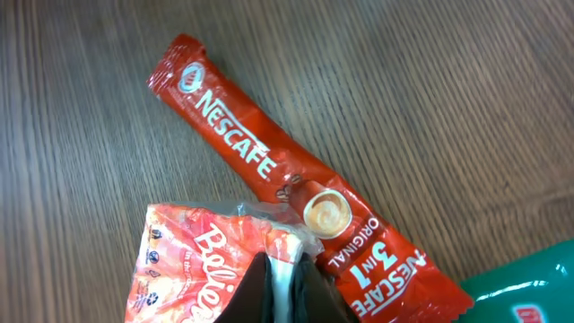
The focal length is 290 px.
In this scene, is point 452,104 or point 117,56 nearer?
point 452,104

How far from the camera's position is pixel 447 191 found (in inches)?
4.18

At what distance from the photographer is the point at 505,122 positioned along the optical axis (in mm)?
105

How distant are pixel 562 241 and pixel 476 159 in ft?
0.117

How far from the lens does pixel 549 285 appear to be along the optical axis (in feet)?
0.270

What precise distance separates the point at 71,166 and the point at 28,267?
2.21 inches

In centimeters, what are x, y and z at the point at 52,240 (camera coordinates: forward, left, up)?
(14.6, 11.8, -4.0)

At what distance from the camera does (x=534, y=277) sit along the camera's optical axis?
0.085 metres

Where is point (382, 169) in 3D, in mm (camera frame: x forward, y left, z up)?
(112, -38, -3)

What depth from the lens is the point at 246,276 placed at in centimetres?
7.5

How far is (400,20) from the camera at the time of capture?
118 mm

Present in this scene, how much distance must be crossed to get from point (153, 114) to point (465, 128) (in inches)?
5.32

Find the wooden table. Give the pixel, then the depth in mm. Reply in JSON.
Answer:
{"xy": [430, 81], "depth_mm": 112}

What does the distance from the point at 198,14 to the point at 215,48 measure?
0.071 ft

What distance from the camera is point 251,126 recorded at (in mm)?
113

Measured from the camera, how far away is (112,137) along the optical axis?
0.476ft

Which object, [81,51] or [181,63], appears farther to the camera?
[81,51]

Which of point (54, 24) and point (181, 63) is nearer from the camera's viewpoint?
point (181, 63)

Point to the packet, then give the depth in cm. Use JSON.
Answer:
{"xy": [193, 260], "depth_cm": 10.0}

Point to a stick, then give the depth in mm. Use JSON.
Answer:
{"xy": [287, 188], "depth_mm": 106}
